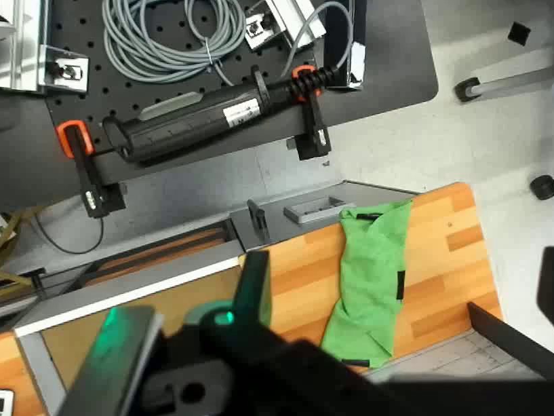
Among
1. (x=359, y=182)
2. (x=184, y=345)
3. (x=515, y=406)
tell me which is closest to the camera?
(x=515, y=406)

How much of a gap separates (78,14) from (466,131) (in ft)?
3.777

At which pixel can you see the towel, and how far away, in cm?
(369, 279), 76.3 cm

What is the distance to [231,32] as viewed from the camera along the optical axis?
0.612m

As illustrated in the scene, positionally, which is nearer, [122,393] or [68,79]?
[122,393]

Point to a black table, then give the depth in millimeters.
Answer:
[358,109], 657 millimeters

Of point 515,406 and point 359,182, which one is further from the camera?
point 359,182

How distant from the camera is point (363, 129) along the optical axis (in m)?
1.394

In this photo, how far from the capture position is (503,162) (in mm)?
1453

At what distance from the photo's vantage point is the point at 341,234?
0.771 meters

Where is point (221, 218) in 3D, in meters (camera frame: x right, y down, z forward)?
(-0.149, 0.030, 1.383)

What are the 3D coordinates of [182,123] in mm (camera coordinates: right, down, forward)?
(-103, -93, 561)

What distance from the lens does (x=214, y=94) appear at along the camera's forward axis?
1.906 ft

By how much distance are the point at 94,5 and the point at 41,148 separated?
0.564ft

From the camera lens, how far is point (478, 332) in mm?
795

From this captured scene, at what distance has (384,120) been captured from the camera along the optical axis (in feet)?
4.580

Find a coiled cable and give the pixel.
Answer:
[168, 24]

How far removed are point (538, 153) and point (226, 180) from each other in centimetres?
94.6

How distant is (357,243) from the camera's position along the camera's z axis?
0.751 meters

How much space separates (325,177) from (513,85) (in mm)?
568
